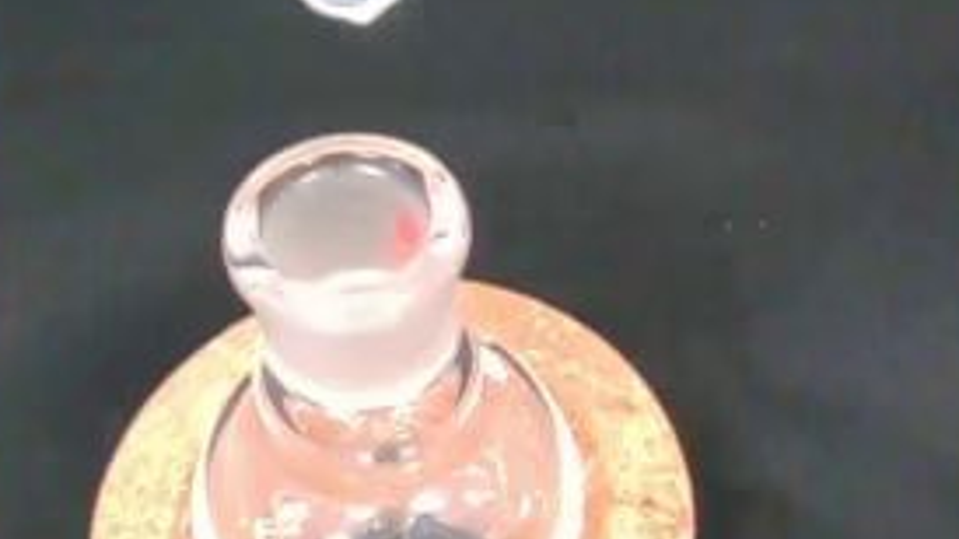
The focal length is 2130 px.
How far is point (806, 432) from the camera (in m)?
0.322
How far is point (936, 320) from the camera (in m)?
0.335
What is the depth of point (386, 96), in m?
0.363
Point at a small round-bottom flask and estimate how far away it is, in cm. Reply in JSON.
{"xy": [390, 477], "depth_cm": 25.3}
